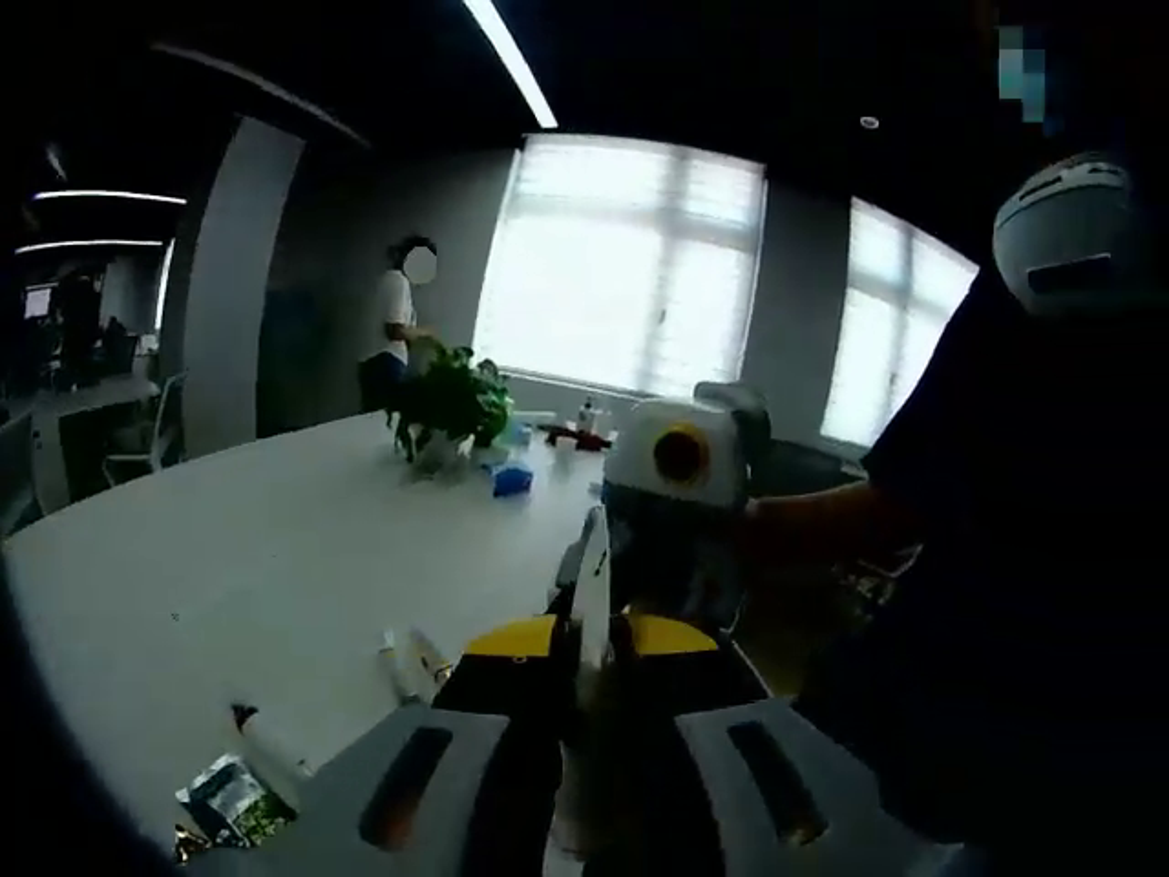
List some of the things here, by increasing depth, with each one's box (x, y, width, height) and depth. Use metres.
- small bottle: [378, 630, 44, 75]; 0.314 m
- green potted plant: [395, 345, 116, 123]; 0.978 m

